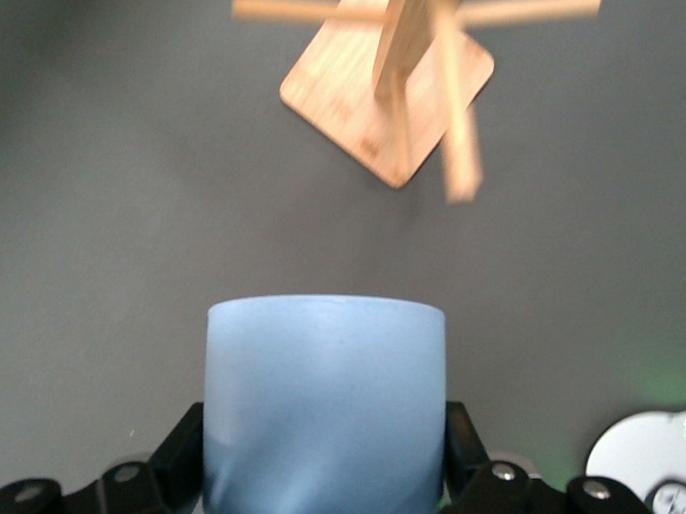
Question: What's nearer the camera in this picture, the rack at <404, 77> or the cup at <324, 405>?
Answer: the cup

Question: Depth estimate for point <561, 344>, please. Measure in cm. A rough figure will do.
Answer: about 52 centimeters

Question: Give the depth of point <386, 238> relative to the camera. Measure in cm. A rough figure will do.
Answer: about 50 centimeters

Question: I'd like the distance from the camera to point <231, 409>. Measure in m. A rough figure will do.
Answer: about 0.12 meters

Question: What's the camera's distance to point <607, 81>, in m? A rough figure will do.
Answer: about 0.47 meters

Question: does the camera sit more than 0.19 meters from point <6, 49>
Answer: yes

